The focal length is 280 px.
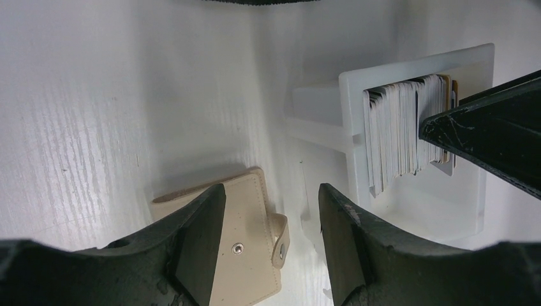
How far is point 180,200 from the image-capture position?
6.77 inches

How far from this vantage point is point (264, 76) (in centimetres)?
19.5

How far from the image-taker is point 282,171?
0.218 metres

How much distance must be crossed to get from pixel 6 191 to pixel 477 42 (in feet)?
1.325

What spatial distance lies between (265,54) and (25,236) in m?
0.183

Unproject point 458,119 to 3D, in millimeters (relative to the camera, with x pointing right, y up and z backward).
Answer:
(94, 18, -140)

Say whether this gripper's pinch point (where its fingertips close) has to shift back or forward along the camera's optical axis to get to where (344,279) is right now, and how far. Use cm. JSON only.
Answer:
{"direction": "back", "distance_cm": 5.5}

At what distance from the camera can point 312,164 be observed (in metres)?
0.219

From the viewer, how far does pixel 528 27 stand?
313mm

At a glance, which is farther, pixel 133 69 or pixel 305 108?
pixel 305 108

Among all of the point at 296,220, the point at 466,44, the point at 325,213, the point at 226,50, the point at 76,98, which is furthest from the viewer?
the point at 466,44

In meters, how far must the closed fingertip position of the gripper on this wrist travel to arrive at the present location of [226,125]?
0.065

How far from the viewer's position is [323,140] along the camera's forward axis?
0.167 meters

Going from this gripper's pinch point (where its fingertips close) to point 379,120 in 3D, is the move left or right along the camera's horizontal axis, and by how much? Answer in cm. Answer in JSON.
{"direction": "right", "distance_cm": 5.7}

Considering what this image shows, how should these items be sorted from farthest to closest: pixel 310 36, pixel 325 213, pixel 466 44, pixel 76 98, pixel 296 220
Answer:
pixel 466 44 > pixel 296 220 > pixel 310 36 > pixel 76 98 > pixel 325 213

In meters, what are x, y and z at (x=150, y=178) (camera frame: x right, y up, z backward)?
(-0.081, -0.016, -0.178)

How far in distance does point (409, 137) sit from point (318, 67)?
0.090m

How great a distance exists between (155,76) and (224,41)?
4.9 centimetres

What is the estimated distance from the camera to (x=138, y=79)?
163 mm

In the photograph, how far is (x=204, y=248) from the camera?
10.3 cm

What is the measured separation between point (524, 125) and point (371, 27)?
0.141 m

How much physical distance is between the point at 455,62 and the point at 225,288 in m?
0.210

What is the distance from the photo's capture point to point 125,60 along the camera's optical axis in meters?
0.159

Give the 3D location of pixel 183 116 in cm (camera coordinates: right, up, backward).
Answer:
(-5.9, 2.4, -17.8)

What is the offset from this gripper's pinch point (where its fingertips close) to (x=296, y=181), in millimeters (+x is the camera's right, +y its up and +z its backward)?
(19, -4, -76)

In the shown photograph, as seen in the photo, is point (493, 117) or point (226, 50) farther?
point (226, 50)

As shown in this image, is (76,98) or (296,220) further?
(296,220)
